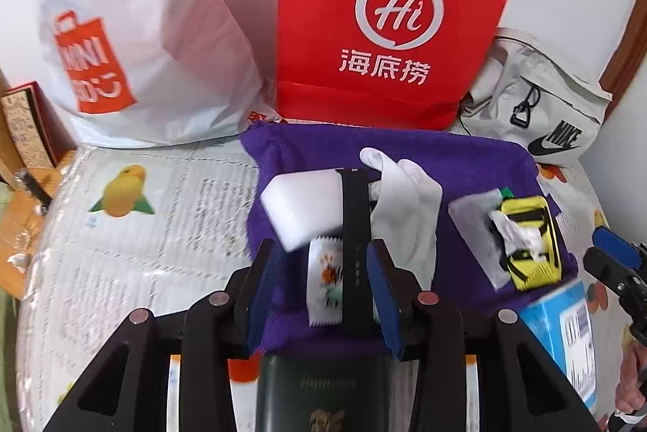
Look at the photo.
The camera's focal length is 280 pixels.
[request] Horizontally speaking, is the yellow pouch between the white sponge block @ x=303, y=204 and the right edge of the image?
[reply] yes
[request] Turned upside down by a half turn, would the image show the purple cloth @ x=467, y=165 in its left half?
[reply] yes
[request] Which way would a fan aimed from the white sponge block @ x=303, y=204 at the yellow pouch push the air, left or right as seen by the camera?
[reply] right
